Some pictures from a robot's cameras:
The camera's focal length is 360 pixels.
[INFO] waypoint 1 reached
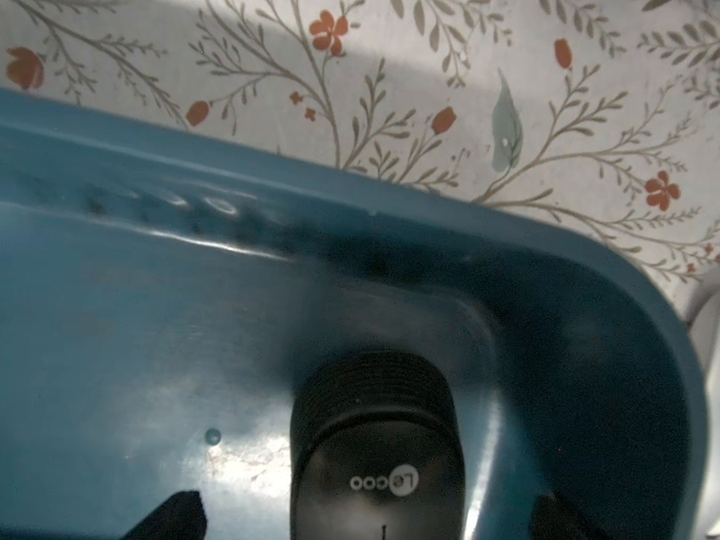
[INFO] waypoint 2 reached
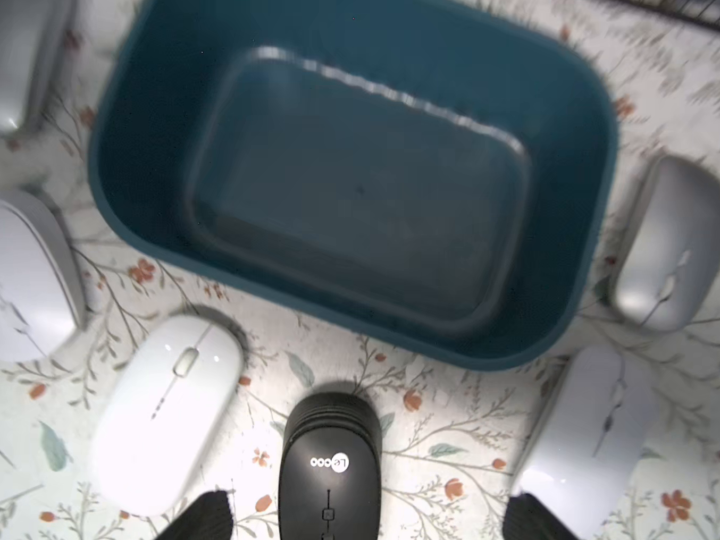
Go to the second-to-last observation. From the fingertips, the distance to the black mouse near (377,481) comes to 1.0cm.
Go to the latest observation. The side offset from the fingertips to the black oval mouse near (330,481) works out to 2.2cm left.
